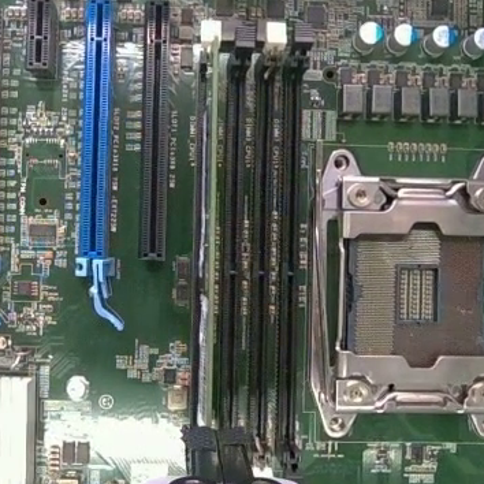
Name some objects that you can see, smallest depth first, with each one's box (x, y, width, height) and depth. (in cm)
- cylindrical capacitor: [353, 22, 31, 33]; 19.1 cm
- black PCIe slot: [139, 1, 31, 260]; 19.2 cm

